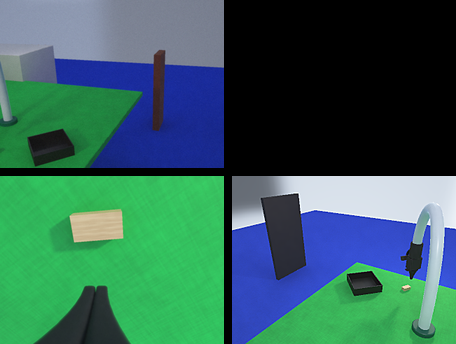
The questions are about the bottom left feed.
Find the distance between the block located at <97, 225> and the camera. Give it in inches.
I'd estimate 5.8 inches.

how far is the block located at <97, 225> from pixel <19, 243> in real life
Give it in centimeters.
Roughly 8.4 centimeters in a straight line.

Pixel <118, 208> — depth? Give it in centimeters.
The camera is 15.8 centimeters from pixel <118, 208>.

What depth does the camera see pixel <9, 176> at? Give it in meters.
That's 0.146 meters.

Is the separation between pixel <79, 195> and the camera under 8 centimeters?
Nope.

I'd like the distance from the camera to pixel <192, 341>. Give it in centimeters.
About 22.7 centimeters from the camera.

